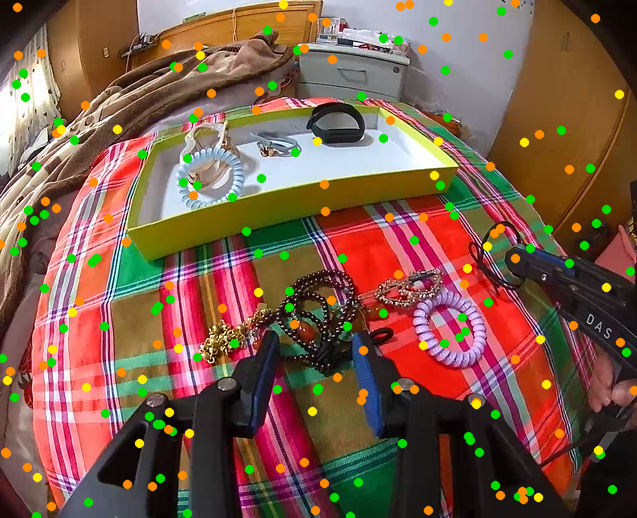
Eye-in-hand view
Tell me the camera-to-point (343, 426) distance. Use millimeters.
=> 104mm.
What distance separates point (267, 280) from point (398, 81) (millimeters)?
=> Roughly 881mm in a straight line.
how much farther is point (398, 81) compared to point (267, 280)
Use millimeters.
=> Depth difference is 472mm.
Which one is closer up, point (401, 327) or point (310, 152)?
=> point (401, 327)
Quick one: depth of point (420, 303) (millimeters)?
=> The camera is 139mm from point (420, 303).
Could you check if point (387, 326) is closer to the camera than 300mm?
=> yep
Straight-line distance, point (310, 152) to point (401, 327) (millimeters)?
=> Approximately 188mm.
